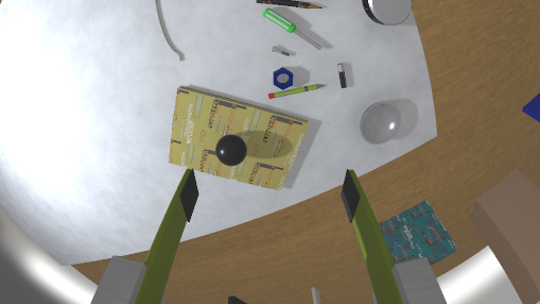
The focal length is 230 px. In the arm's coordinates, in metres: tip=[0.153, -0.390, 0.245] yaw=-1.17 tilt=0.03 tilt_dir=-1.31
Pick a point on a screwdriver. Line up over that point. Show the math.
Screwdriver: pixel (286, 26)
Spot straight below the gripper: (265, 67)
Offset right in the picture ≈ 0.032 m
Offset up in the picture ≈ 0.071 m
Picture right, in the arm's axes = (cos(yaw), sin(yaw)) = (cos(-1.17), sin(-1.17)) = (0.390, -0.921)
Picture up, in the arm's axes = (-sin(yaw), cos(yaw)) = (0.921, 0.390)
Move = offset right · picture right + offset up · picture up = 0.032 · (0.390, -0.921) + 0.071 · (0.921, 0.390) = (0.078, -0.002) m
New position = tip + move = (0.153, -0.390) + (0.078, -0.002) = (0.231, -0.392) m
Distance to move = √(0.078² + (-0.002)²) = 0.078 m
Lined up to begin with (within 0.02 m)? 0.078 ≥ 0.02, so no
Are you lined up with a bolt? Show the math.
Bolt: pixel (280, 51)
Spot straight below the gripper: (265, 67)
Offset right in the picture ≈ 0.024 m
Offset up in the picture ≈ 0.028 m
Picture right, in the arm's axes = (cos(yaw), sin(yaw)) = (cos(-1.17), sin(-1.17)) = (0.390, -0.921)
Picture up, in the arm's axes = (-sin(yaw), cos(yaw)) = (0.921, 0.390)
Move = offset right · picture right + offset up · picture up = 0.024 · (0.390, -0.921) + 0.028 · (0.921, 0.390) = (0.035, -0.011) m
New position = tip + move = (0.153, -0.390) + (0.035, -0.011) = (0.188, -0.401) m
Distance to move = √(0.035² + (-0.011)²) = 0.037 m
Lined up (within 0.02 m)? 0.037 ≥ 0.02, so no
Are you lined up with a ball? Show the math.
Ball: pixel (231, 150)
Spot straight below the gripper: (265, 67)
Offset right in the picture ≈ -0.058 m
Offset up in the picture ≈ -0.123 m
Picture right, in the arm's axes = (cos(yaw), sin(yaw)) = (cos(-1.17), sin(-1.17)) = (0.390, -0.921)
Picture up, in the arm's axes = (-sin(yaw), cos(yaw)) = (0.921, 0.390)
Move = offset right · picture right + offset up · picture up = -0.058 · (0.390, -0.921) + (-0.123) · (0.921, 0.390) = (-0.136, 0.005) m
New position = tip + move = (0.153, -0.390) + (-0.136, 0.005) = (0.017, -0.385) m
Distance to move = √((-0.136)² + 0.005²) = 0.136 m
Lined up (within 0.02 m)? 0.136 ≥ 0.02, so no
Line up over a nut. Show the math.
Nut: pixel (286, 83)
Spot straight below the gripper: (265, 67)
Offset right in the picture ≈ 0.035 m
Offset up in the picture ≈ -0.026 m
Picture right, in the arm's axes = (cos(yaw), sin(yaw)) = (cos(-1.17), sin(-1.17)) = (0.390, -0.921)
Picture up, in the arm's axes = (-sin(yaw), cos(yaw)) = (0.921, 0.390)
Move = offset right · picture right + offset up · picture up = 0.035 · (0.390, -0.921) + (-0.026) · (0.921, 0.390) = (-0.010, -0.042) m
New position = tip + move = (0.153, -0.390) + (-0.010, -0.042) = (0.143, -0.432) m
Distance to move = √((-0.010)² + (-0.042)²) = 0.043 m
Lined up to begin with (within 0.02 m)? 0.043 ≥ 0.02, so no
